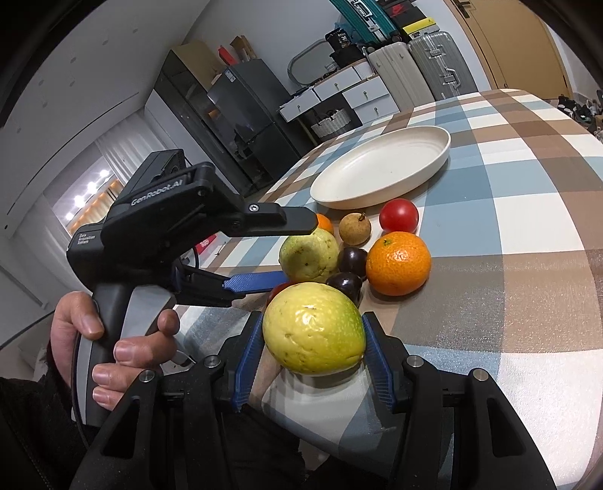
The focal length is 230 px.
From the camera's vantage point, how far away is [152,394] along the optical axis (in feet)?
0.178

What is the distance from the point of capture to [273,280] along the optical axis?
212mm

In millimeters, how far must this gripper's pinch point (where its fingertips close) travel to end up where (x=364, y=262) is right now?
54

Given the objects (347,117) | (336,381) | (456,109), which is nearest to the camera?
(336,381)

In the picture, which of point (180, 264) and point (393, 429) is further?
point (180, 264)

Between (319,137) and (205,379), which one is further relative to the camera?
(319,137)

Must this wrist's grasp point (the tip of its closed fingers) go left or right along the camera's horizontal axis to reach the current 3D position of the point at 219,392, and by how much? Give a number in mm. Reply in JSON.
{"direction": "left", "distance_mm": 33}

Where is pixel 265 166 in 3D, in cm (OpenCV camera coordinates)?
(-52.5, -106.2, 241.0)

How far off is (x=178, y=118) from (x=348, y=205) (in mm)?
3369

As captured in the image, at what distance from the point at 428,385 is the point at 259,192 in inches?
121.97

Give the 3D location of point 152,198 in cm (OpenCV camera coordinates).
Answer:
(-8.2, -3.2, 9.4)

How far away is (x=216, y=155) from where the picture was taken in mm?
2646

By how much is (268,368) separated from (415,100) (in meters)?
1.852

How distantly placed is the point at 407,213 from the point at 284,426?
17.0 centimetres

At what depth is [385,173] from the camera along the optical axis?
0.271 meters

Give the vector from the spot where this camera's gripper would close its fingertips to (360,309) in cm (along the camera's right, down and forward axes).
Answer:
(3.1, -0.4, 2.3)

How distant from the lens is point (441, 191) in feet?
0.623

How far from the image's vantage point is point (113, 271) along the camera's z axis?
0.103 metres

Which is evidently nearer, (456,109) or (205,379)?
(205,379)

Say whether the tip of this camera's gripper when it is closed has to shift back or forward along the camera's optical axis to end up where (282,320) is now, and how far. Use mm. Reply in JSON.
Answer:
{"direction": "back", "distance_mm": 26}

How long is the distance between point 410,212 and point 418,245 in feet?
0.156

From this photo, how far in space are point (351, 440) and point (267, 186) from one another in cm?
296.0

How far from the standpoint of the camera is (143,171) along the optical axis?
0.434 ft

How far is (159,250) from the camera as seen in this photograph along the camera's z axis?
116 millimetres

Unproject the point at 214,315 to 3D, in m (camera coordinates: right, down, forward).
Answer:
(-0.123, 0.068, 0.266)

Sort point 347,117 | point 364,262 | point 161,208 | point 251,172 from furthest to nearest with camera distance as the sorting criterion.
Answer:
point 251,172 → point 347,117 → point 364,262 → point 161,208

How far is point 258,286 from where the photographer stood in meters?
0.205
